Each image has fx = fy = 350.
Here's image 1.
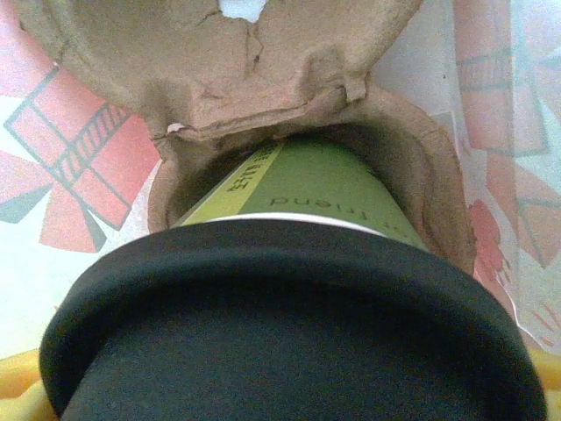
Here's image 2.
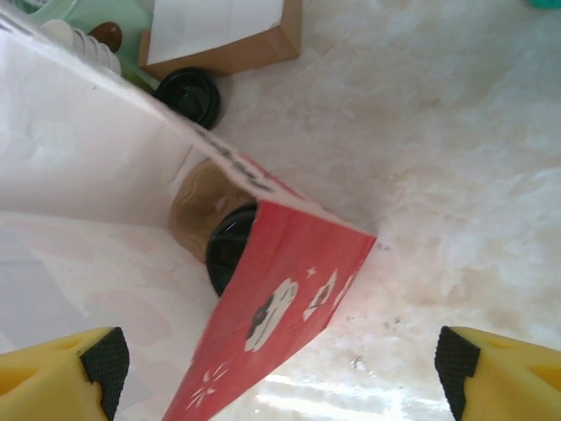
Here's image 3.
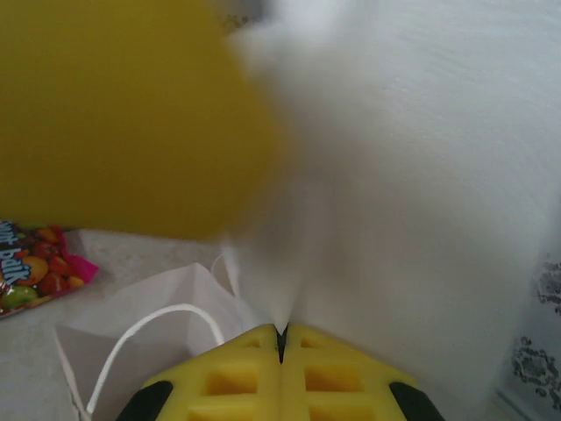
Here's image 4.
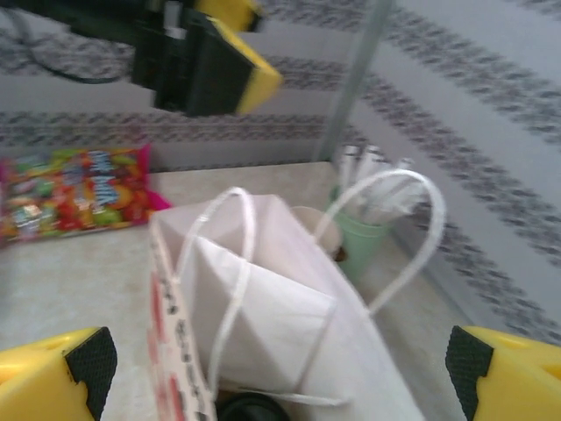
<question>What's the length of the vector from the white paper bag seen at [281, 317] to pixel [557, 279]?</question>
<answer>46.2 cm</answer>
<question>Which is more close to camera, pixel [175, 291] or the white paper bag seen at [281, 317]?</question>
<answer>Pixel [175, 291]</answer>
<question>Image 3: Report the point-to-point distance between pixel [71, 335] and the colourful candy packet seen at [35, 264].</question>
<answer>35.3 cm</answer>
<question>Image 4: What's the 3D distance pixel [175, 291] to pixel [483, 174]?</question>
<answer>56.5 cm</answer>
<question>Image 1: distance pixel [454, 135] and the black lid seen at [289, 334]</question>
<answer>12.2 cm</answer>
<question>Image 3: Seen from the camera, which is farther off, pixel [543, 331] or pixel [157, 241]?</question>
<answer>Pixel [157, 241]</answer>
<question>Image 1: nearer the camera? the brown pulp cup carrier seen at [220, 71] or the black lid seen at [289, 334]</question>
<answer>The black lid</answer>
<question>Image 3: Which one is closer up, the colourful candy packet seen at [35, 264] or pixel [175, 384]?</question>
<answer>Pixel [175, 384]</answer>
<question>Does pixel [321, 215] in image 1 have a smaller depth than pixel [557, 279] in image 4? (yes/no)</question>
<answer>Yes</answer>
